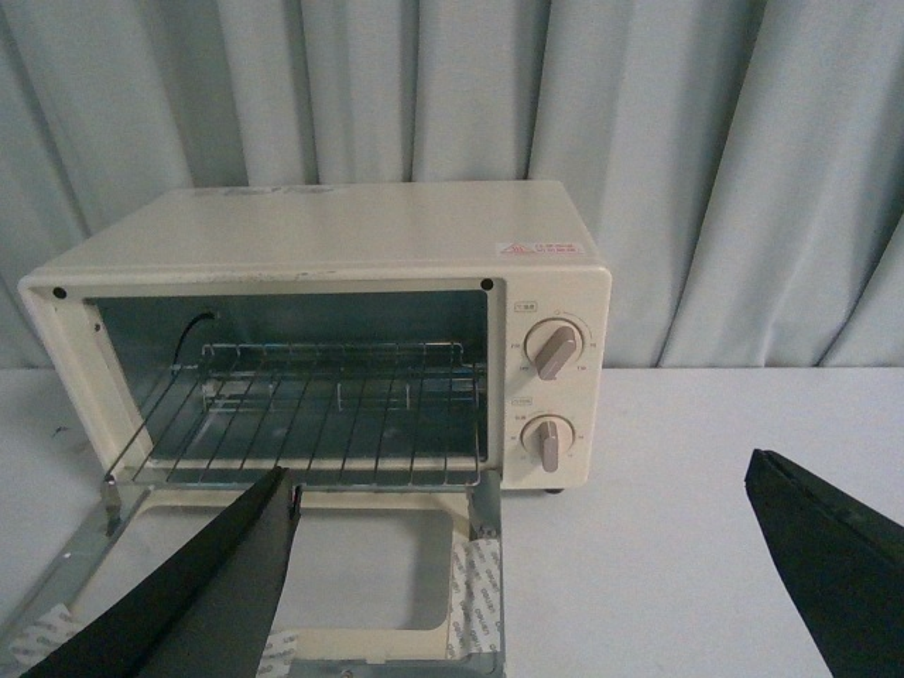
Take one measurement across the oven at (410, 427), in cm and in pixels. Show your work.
Physical span ≈ 34.1 cm
Opposite edges: (80, 414), (591, 435)
Span in pixels = √((591 − 80)² + (435 − 414)²) = 511 px
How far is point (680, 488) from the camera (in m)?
0.442
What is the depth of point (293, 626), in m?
0.350
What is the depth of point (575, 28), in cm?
40.9
